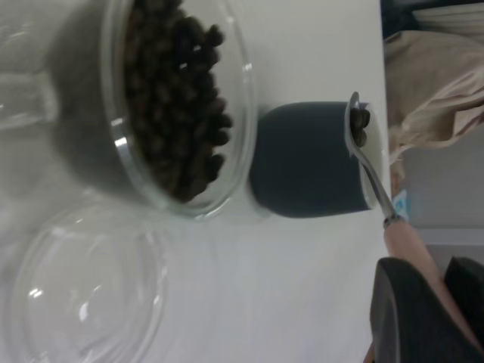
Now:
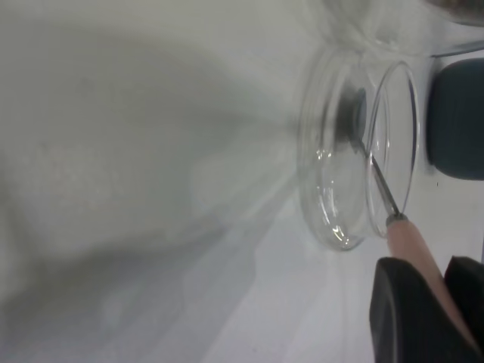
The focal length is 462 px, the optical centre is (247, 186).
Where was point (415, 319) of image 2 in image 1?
on the gripper
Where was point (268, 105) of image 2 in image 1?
out of view
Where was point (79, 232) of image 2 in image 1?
out of view
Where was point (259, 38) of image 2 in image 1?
out of view
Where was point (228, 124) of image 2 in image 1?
out of view
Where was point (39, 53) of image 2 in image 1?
out of view
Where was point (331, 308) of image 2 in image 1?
out of view
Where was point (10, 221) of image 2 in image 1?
out of view
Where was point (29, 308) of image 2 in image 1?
out of view
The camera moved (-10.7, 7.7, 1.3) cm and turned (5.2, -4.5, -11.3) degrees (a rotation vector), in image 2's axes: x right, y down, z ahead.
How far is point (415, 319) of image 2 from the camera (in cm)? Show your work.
In image 1: it moves with the camera, so can't triangulate
Depth ≈ 9.2 cm
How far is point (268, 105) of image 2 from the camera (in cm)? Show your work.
In image 1: out of view, so can't triangulate
Depth ≈ 15.8 cm
